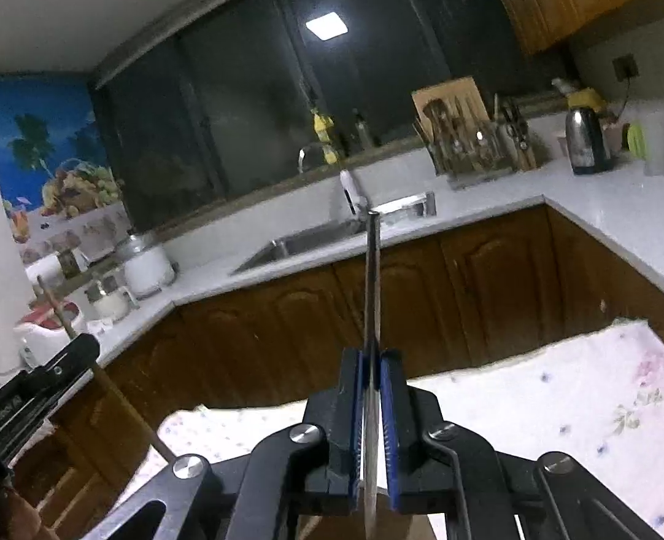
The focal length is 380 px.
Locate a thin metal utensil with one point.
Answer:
[372, 305]

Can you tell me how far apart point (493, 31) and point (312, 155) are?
1.138 m

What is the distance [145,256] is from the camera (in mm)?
1660

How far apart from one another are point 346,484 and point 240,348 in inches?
57.91

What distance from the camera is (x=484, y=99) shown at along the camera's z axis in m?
1.588

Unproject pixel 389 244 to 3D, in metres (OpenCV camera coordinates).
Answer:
(0.180, -0.080, 1.163)

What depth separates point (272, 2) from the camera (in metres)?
1.640

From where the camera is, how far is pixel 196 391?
4.879 ft

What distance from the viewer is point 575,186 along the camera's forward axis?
91.4 centimetres

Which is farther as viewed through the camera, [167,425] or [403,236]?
[403,236]

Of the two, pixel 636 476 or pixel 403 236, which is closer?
pixel 636 476

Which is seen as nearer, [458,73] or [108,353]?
[108,353]

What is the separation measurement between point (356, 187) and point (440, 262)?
0.649 metres

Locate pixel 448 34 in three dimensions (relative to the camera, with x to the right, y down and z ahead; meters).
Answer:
(0.553, -1.166, 1.542)

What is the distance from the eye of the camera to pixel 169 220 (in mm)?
2149

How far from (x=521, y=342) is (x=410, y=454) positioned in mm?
1284

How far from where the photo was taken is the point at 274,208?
1850 mm

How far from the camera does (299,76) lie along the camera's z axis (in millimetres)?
1765
